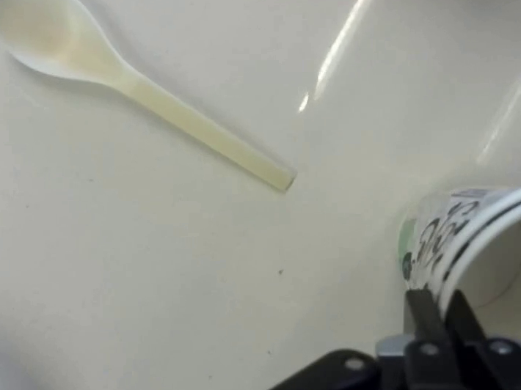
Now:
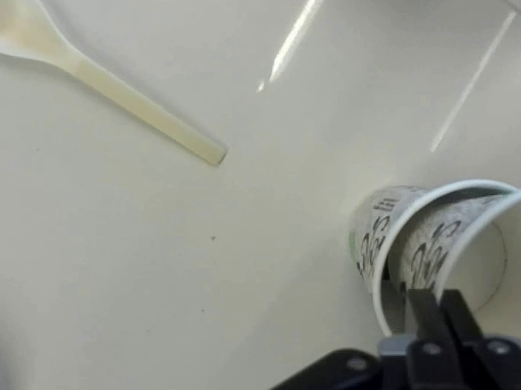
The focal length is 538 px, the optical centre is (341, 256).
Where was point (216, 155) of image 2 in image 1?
[284, 180]
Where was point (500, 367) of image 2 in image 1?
on the gripper
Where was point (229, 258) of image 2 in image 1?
[298, 294]
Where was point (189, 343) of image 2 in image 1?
[254, 389]
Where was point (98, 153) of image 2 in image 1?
[156, 182]
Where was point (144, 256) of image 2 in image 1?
[205, 294]
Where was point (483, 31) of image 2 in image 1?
out of view
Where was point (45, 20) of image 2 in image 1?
[99, 38]
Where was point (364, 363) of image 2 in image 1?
on the gripper
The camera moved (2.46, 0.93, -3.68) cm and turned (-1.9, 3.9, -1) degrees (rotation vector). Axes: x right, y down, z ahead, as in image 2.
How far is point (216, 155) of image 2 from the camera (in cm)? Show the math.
In image 1: (284, 180)
Lens distortion: small
Corrected for the turn = (284, 180) rotated by (1.9, -3.9, 1) degrees = (248, 160)
Disparity in x = 248 − 216 = 32 px
Pixels from centre = 248 − 341 = -93 px
Depth = (focal length × move right − pixels from centre × move ahead) / disparity = (538 × 2.46 − (-93) × (-3.68)) / 32 = (1323.48 − 342.24) / 32 = 981.24 / 32 = 30.7 cm
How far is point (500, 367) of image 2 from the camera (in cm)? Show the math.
In image 1: it moves with the camera, so can't triangulate
Depth ≈ 11.9 cm
